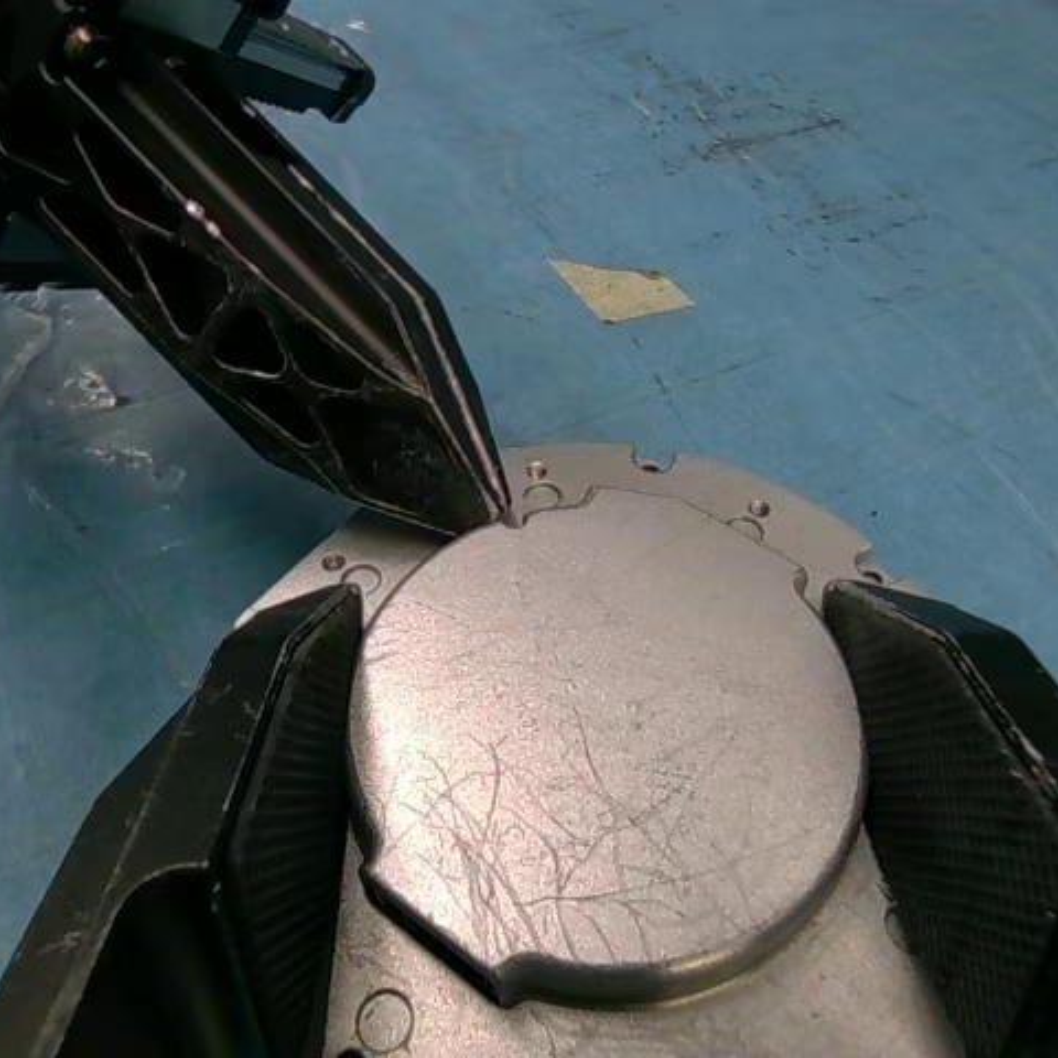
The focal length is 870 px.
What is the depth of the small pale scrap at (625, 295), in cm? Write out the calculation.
True span ≈ 2.7 cm
Edges: (570, 289), (693, 303)
Apparent span = √((693 − 570)² + (303 − 289)²) = 124 px
Distance from the camera = focal length × true span ÷ apparent span = 870 × 2.7 ÷ 124 = 18.9 cm
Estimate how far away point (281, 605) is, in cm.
9.5
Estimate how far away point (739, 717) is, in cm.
8.8
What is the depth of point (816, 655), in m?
0.093
